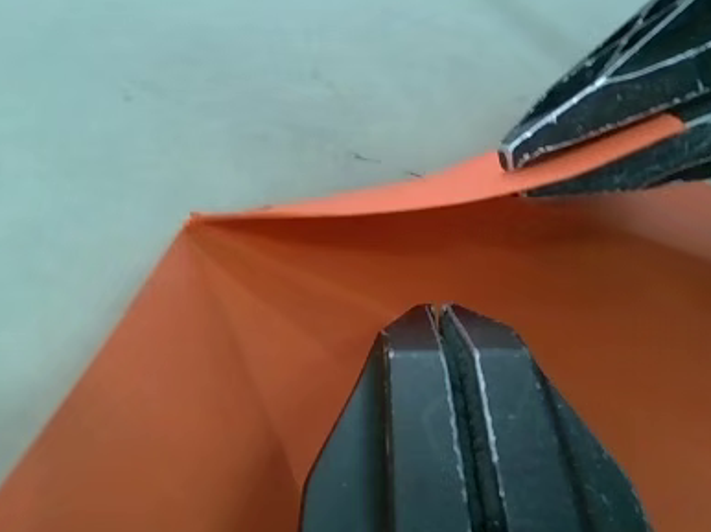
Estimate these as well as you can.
Measured in 3D, the distance from the spot at <682, 122> to the spot at <188, 179> is 7.5 centimeters.
The distance of the spot at <433, 183> from the spot at <238, 525> is about 5.6 centimeters.
The spot at <682, 122> has a depth from the camera of 10.3 centimeters.
Seen from the camera, the spot at <527, 523> lies at a depth of 5.8 centimeters.
The image puts the spot at <433, 183> at a depth of 11.0 centimeters.
The direct distance between the spot at <557, 439> and the spot at <527, 523> works out to 1.0 centimeters.
